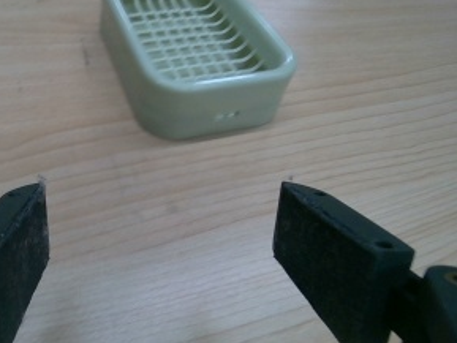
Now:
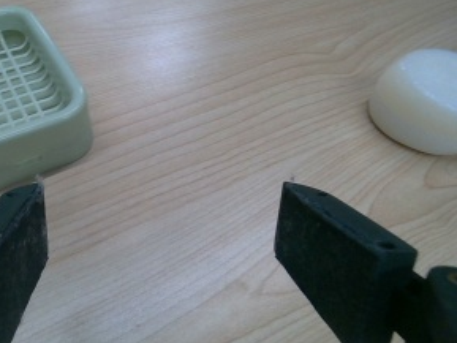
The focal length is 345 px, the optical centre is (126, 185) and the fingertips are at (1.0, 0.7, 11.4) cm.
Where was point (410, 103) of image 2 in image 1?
out of view
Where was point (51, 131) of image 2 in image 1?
[257, 90]
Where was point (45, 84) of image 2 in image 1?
[234, 46]
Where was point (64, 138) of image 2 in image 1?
[264, 99]
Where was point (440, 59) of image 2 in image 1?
out of view
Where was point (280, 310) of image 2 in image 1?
out of view
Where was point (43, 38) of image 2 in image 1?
[238, 2]
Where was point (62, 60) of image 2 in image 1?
[267, 25]
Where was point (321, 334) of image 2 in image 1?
out of view
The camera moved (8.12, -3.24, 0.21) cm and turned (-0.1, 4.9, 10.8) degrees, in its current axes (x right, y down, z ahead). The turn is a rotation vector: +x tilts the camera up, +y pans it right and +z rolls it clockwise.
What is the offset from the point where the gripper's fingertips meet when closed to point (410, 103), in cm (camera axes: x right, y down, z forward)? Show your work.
Match in image 1: out of view, so can't triangulate
Depth by eye ≈ 19.3 cm
Right of the camera ≈ 16.1 cm
Down from the camera ≈ -4.7 cm
Offset = (right, down, depth) − fingertips = (16.1, -4.7, 19.3) − (1.0, 0.7, 11.4) = (15.1, -5.4, 7.9) cm
Between the fingers? no
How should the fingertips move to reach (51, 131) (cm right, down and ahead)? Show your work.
Match in image 1: (257, 90)
Lens distortion: small
With the camera's turn undone = (257, 90) rotated by (0.1, -4.9, -10.8) degrees = (205, 72)
Shift in x = 205 − 51 = 154 px
Pixels from centre = 205 − 126 = 79 px
Depth = (focal length × move right − pixels from centre × move ahead) ÷ shift = (345 × 8.12 − 79 × 0.21) ÷ 154 = (2801.4 − 16.59) ÷ 154 = 2784.81 ÷ 154 = 18.1 cm
Right of the camera = (x − centre x) × depth ÷ focal length = (51 − 126) × 18.1 ÷ 345 = -3.9 cm
Down from the camera = (y − centre y) × depth ÷ focal length = (131 − 185) × 18.1 ÷ 345 = -2.8 cm
Offset = (right, down, depth) − fingertips = (-3.9, -2.8, 18.1) − (1.0, 0.7, 11.4) = (-4.9, -3.5, 6.7) cm
Between the fingers? no
